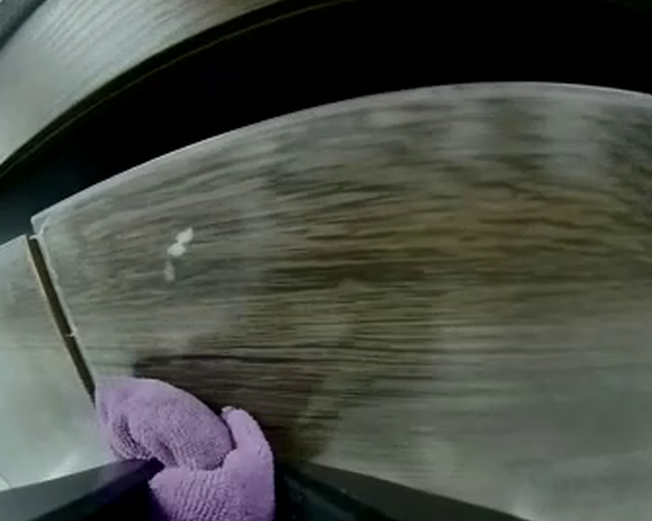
1. Any idea how far the point at (201, 451) is from the purple cloth at (174, 436)?
0.4 inches
2. how far is the wood-grain cabinet door at (468, 306) from the point at (255, 236) in real life
[A] 1.1 inches [B] 5.0 inches [C] 2.3 inches [D] 10.9 inches
[C] 2.3 inches
3. For my depth test, please say which of the purple cloth at (174, 436) and the point at (80, 494) is the farther object.
[A] the point at (80, 494) [B] the purple cloth at (174, 436)
[B] the purple cloth at (174, 436)
4. What's the distance to the wood-grain cabinet door at (468, 306) from the camera position?
[A] 5.0 inches [B] 3.1 inches
[B] 3.1 inches
5. Nearer to camera: the point at (201, 451), or the point at (36, 350)?
[A] the point at (36, 350) [B] the point at (201, 451)
[B] the point at (201, 451)
